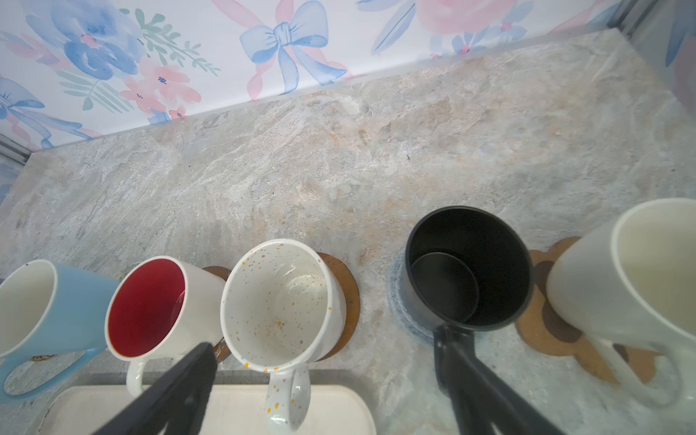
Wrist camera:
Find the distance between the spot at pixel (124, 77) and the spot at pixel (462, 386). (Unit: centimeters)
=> 61.5 centimetres.
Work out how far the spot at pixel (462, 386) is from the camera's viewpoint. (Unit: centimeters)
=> 8.1 centimetres.
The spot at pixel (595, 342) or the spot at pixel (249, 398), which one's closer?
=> The spot at pixel (595, 342).
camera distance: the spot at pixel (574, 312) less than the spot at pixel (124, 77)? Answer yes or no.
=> Yes.
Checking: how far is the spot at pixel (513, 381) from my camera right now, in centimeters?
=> 21.6 centimetres.
